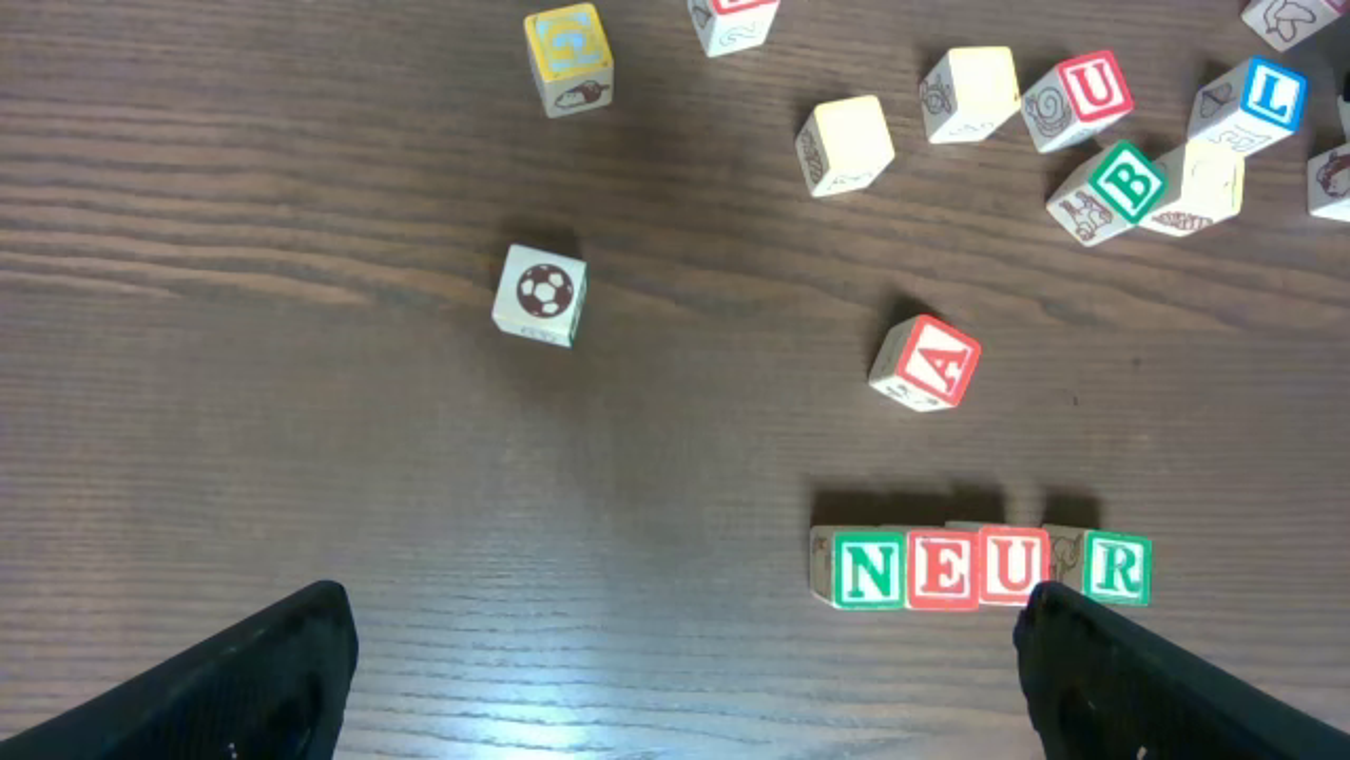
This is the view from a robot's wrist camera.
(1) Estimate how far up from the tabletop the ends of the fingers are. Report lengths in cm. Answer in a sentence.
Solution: I'd estimate 19.4 centimeters.
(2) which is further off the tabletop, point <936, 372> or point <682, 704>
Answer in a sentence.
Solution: Point <936, 372> is higher.
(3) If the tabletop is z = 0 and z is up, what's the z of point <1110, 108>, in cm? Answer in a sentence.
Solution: It's 3.1 centimeters up.
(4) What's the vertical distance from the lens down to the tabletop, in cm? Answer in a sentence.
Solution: It's 29.2 centimeters up.
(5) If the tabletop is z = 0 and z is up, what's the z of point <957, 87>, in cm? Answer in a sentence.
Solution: It's 3.0 centimeters up.
